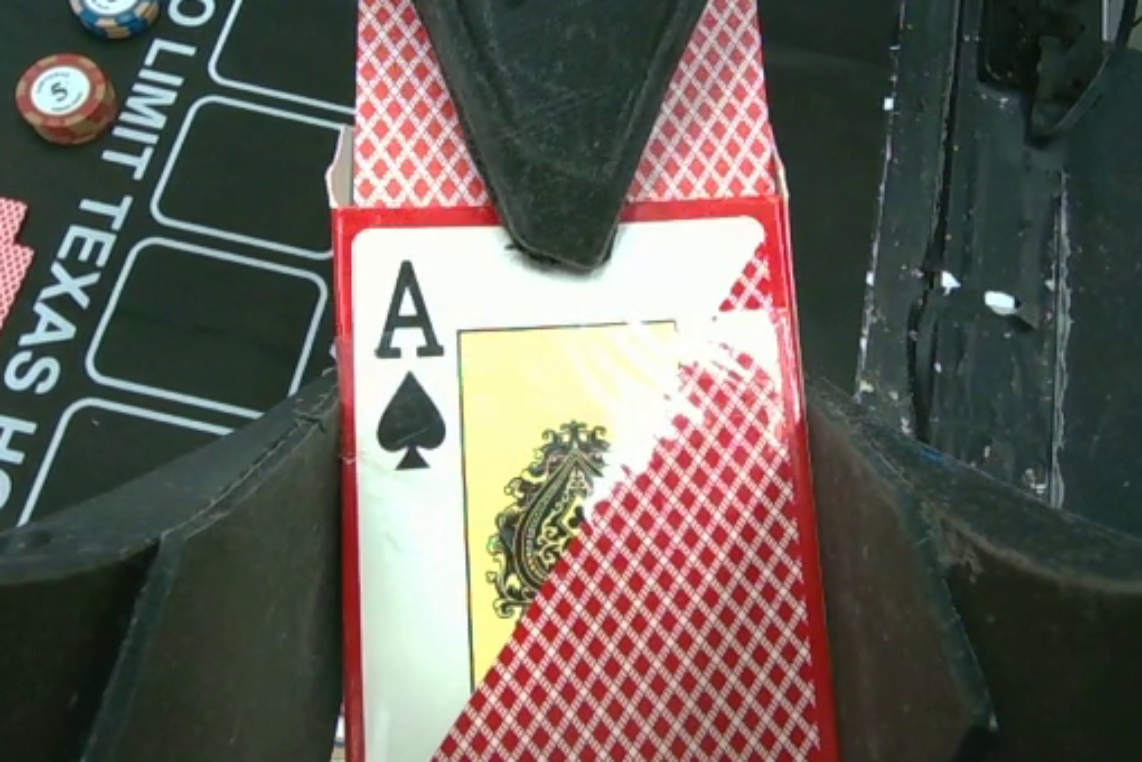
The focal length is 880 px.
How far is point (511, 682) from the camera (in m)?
0.11
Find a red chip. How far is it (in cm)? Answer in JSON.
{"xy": [66, 99], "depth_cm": 41.4}
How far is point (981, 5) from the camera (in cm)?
51.3
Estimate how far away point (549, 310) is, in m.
0.12
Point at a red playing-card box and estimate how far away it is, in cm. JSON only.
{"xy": [583, 603], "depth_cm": 11.4}
